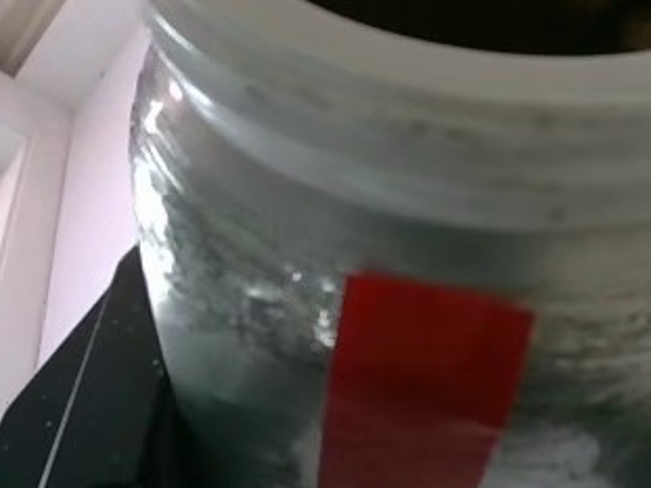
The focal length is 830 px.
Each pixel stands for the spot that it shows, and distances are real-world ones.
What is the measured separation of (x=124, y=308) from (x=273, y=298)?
0.022 metres

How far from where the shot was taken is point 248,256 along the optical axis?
2.17 inches

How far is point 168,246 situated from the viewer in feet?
0.193

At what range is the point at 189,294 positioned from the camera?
0.059 m

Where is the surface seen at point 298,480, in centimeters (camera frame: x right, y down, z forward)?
(-0.2, 1.7, 6.1)

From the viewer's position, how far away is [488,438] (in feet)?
0.185

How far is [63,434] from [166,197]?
20 millimetres

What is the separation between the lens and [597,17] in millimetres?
65

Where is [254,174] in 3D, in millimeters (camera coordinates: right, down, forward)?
(-5, -5, 53)

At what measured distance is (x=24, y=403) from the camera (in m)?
0.067

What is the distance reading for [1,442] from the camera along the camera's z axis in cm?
6.5

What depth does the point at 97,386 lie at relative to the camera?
0.066 meters

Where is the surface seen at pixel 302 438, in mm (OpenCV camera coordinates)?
(-2, 13, 59)

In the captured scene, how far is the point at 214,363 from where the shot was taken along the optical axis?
6.0 cm
